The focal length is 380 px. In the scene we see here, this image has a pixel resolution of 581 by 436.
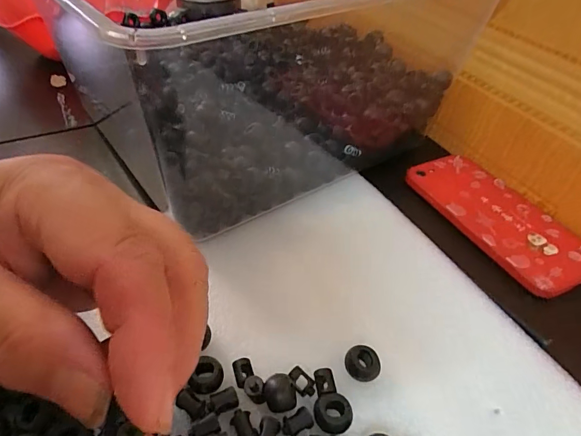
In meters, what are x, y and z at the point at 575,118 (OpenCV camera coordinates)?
(0.199, -0.070, 0.293)

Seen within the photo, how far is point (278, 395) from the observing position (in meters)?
0.184

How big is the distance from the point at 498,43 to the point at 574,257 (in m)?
0.173

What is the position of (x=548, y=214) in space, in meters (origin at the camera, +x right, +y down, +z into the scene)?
(0.200, -0.003, 0.323)

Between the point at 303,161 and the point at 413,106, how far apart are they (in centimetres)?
10.7

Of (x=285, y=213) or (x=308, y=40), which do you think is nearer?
(x=285, y=213)

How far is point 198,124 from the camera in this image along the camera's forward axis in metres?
0.269

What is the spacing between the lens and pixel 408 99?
0.330 meters

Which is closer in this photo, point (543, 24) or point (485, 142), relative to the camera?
point (543, 24)

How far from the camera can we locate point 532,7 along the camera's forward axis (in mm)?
305

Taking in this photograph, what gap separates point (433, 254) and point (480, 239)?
0.046m

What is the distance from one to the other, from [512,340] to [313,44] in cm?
32.4

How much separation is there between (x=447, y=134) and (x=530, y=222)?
119 mm

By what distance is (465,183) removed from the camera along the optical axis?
1.117ft

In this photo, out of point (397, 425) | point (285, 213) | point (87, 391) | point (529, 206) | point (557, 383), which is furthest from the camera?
point (529, 206)

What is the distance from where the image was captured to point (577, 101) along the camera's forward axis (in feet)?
0.953

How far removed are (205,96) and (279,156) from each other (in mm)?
79

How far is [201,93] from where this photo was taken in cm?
30.6

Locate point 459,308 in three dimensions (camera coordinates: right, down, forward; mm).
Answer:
(101, 55, 245)

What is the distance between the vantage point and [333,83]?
0.372m

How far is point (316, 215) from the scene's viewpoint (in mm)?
294

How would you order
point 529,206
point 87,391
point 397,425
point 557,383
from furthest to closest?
point 529,206 → point 557,383 → point 397,425 → point 87,391

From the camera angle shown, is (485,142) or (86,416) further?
(485,142)
